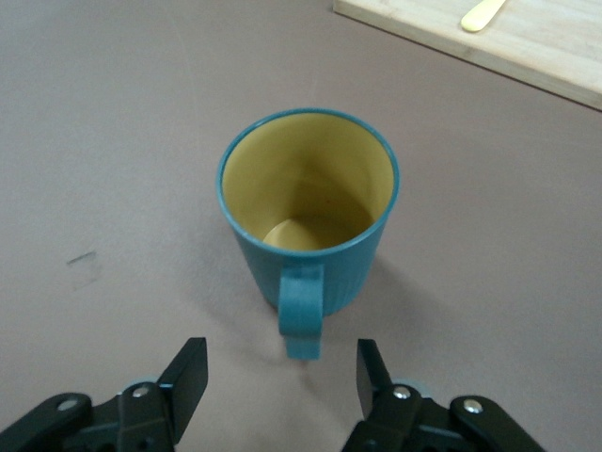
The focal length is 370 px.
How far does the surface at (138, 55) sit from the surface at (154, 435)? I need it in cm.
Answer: 38.6 cm
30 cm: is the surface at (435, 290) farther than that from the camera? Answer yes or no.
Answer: No
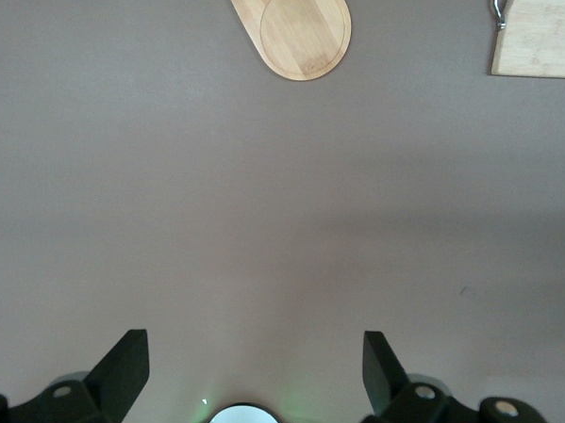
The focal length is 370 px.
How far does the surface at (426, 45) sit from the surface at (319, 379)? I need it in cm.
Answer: 59.4 cm
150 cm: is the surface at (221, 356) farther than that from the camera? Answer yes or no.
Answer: No
